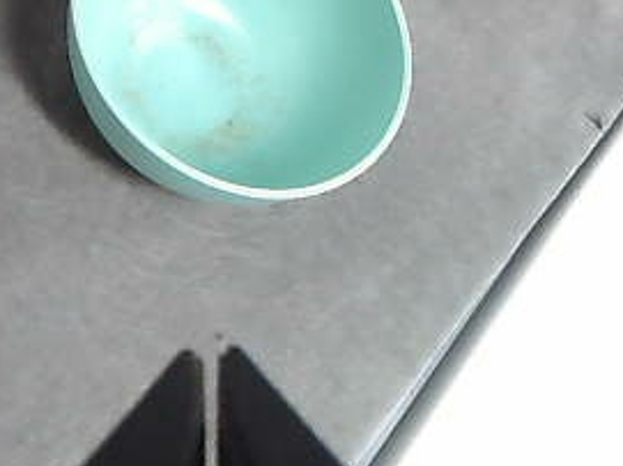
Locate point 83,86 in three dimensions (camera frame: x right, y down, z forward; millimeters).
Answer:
(-72, -46, 322)

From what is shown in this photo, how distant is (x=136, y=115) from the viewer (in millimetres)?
365

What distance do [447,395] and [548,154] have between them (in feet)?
0.395

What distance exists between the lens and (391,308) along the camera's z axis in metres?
0.393

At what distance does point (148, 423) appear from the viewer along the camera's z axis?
10.3 cm

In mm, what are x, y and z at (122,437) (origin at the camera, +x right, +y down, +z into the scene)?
(-18, 19, 101)

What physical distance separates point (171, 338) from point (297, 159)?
0.076m

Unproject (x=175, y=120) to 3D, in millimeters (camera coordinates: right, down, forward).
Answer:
(-49, -41, 373)

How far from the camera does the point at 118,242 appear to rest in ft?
1.151

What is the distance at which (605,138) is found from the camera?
467 mm

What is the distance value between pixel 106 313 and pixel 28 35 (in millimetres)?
103

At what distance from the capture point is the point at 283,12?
388mm

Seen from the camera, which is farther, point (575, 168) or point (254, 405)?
point (575, 168)

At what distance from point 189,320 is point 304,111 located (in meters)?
0.088

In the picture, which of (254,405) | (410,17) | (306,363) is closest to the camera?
(254,405)

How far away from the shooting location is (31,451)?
31.9cm

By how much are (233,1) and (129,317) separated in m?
0.130

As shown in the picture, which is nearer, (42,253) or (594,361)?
(42,253)

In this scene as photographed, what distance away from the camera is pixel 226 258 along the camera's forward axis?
0.368 meters

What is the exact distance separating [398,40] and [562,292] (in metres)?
0.130

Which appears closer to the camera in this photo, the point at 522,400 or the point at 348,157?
the point at 348,157

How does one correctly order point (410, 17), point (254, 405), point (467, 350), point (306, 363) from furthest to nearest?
point (410, 17), point (467, 350), point (306, 363), point (254, 405)

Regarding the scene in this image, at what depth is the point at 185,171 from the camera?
0.314 m
